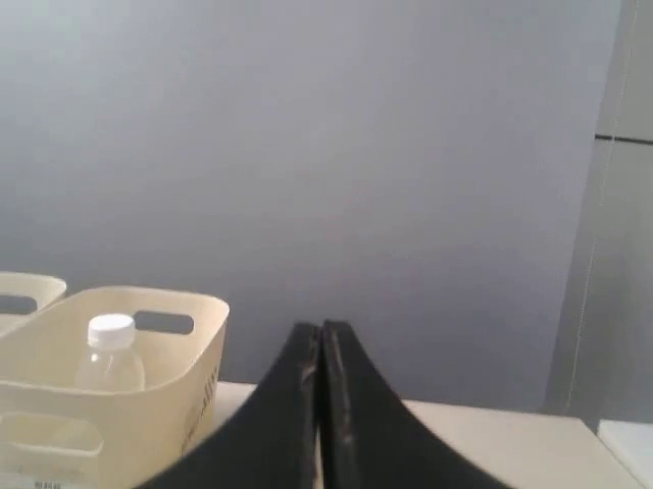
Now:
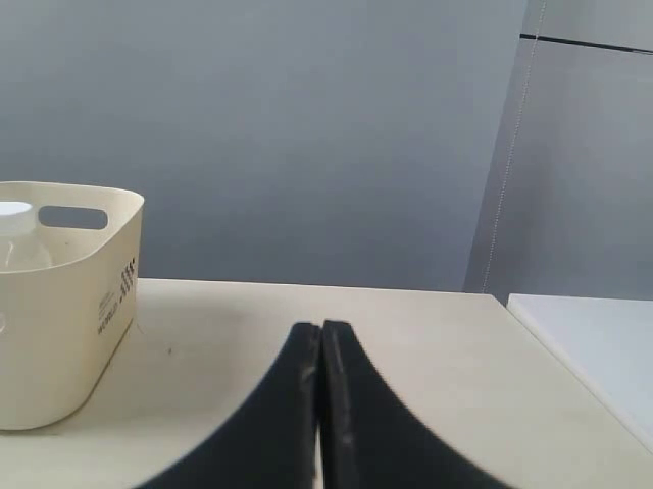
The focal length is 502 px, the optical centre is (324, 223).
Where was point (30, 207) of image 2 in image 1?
[130, 321]
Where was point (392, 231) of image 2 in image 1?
[468, 334]
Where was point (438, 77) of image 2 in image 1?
[511, 182]
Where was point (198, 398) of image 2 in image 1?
out of view
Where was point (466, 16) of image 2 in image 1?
[538, 124]
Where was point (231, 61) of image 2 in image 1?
[309, 171]
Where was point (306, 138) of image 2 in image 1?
[379, 240]
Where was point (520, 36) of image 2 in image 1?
[596, 137]
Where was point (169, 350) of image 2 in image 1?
hidden
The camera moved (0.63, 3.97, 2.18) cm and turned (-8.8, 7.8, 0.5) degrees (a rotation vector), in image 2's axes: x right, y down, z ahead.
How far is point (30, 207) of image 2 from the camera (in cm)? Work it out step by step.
Match in image 1: (130, 321)
Lens distortion: small
Without the rotation = (130, 321) rotated by (8.8, -7.8, -0.5) degrees = (52, 248)
Disparity in y = 248 - 207 = 41 px
Pixels from centre = 248 - 223 = 25 px
Depth = (focal length * move down - pixels from centre * move ahead) / disparity = (502 * 3.97 - 25 * 2.18) / 41 = (1992.94 - 54.5) / 41 = 1938.44 / 41 = 47.3 cm
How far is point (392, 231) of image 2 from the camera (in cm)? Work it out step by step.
Match in image 1: (468, 334)
Lens distortion: small
Without the rotation = (468, 334) rotated by (8.8, -7.8, -0.5) degrees = (395, 252)
Disparity in y = 252 - 231 = 21 px
Pixels from centre = 252 - 223 = 29 px
Depth = (focal length * move down - pixels from centre * move ahead) / disparity = (502 * 3.97 - 29 * 2.18) / 21 = (1992.94 - 63.22) / 21 = 1929.72 / 21 = 91.9 cm
